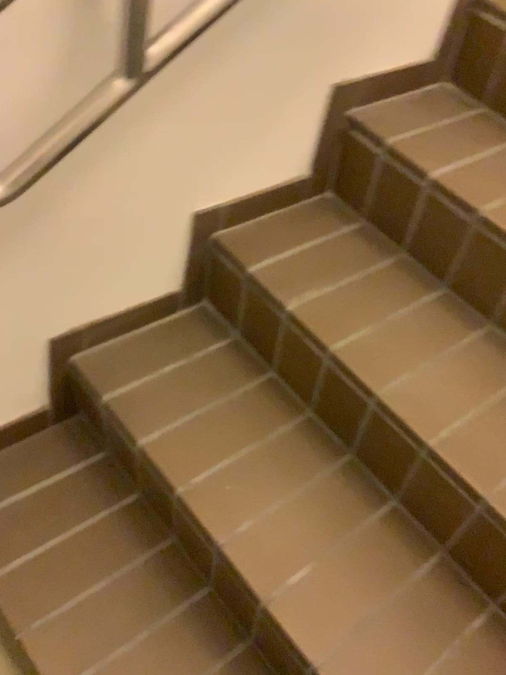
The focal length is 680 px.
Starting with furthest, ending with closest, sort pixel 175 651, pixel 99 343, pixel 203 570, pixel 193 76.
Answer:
1. pixel 99 343
2. pixel 203 570
3. pixel 175 651
4. pixel 193 76

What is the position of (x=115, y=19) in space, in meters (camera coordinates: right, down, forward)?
(-0.16, -0.37, 0.81)

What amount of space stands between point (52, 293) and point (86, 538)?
16.6 inches

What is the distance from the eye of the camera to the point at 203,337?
130cm

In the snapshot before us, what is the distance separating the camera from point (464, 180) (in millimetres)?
1155

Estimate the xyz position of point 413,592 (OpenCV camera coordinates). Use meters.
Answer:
(0.24, 0.38, 1.01)

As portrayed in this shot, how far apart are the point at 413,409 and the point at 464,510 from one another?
0.16 metres

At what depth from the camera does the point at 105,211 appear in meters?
1.02

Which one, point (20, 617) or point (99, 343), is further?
point (99, 343)

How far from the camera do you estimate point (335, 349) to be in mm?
1082

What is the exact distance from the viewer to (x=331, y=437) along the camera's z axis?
1.17 metres

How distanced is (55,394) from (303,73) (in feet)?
2.30

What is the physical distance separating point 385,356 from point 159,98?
517mm

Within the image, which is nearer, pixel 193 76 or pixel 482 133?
pixel 193 76

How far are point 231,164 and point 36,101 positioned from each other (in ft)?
1.25

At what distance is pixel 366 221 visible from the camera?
130cm

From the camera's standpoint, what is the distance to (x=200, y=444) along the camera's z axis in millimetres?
1117

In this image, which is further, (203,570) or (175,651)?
(203,570)

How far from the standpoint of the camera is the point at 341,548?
103 cm

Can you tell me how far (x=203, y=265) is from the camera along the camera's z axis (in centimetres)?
124

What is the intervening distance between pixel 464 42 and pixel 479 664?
1.10m

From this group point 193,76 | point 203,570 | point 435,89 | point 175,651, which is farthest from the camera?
point 435,89

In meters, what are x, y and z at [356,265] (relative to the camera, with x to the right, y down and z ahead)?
(0.19, -0.13, 1.23)
